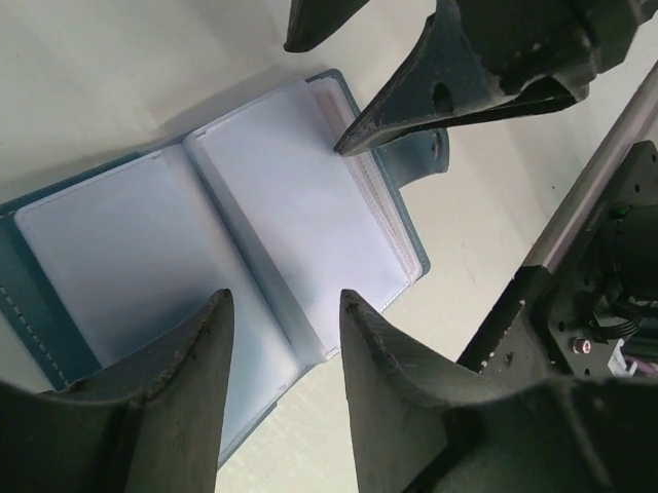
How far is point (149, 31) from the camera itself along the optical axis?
0.151m

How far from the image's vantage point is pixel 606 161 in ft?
1.094

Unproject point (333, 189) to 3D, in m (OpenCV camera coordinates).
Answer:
(0.001, -0.022, 0.175)

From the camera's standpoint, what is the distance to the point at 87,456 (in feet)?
0.154

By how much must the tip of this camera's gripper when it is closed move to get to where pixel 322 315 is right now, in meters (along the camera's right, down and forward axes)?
(0.012, 0.008, 0.018)

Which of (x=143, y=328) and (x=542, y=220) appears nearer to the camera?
(x=143, y=328)

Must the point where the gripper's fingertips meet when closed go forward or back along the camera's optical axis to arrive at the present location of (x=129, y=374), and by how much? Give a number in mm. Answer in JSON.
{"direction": "back", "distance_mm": 72}

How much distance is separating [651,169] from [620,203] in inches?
2.46

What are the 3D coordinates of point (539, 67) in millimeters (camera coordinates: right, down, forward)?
(52, -45, 114)

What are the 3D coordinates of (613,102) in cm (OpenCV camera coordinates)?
(21.1, -10.8, 34.8)

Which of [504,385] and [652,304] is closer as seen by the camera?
[504,385]

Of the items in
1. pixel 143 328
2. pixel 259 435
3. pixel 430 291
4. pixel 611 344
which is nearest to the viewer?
pixel 143 328

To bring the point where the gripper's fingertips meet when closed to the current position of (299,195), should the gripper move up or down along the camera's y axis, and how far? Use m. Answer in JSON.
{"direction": "up", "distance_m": 0.037}

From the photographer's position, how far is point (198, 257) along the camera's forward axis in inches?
5.88

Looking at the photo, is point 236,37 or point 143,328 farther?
point 236,37

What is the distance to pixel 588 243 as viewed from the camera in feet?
0.962

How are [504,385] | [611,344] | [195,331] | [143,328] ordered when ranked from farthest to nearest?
[611,344] > [504,385] > [143,328] > [195,331]

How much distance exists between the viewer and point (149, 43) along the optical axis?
0.495ft

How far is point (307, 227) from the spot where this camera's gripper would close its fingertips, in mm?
31

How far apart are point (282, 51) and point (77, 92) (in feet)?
0.273

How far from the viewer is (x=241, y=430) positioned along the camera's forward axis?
15.8 cm

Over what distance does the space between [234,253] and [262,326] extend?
2.9 centimetres

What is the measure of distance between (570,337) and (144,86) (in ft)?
0.874

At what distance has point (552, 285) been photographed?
0.277 meters

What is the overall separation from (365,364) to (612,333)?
0.265 meters

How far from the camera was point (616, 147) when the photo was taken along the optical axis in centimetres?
34.4

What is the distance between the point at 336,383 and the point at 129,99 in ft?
0.450
